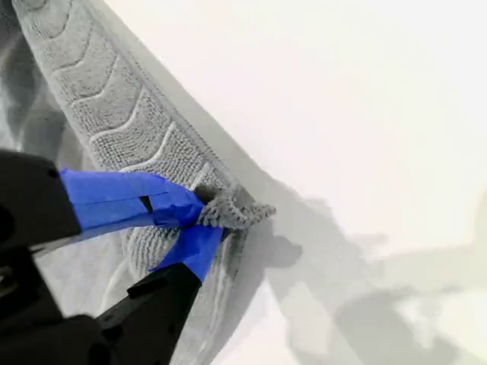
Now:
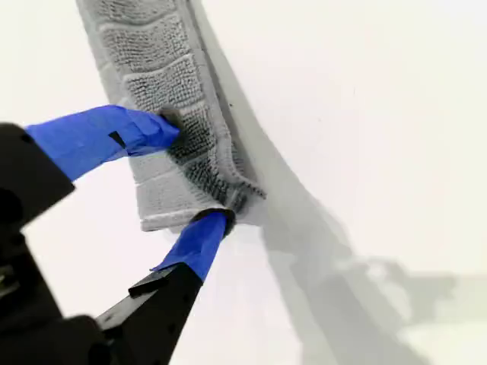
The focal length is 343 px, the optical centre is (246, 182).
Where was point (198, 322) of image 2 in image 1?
out of view
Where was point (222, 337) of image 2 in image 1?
out of view
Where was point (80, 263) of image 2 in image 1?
out of view
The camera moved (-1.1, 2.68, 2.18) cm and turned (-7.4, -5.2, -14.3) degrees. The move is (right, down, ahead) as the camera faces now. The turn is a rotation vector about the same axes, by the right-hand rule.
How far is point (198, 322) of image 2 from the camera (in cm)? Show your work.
Same point in image 1: out of view, so can't triangulate
Depth ≈ 19.9 cm
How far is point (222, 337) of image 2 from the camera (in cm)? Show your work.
Same point in image 1: out of view, so can't triangulate
Depth ≈ 19.5 cm
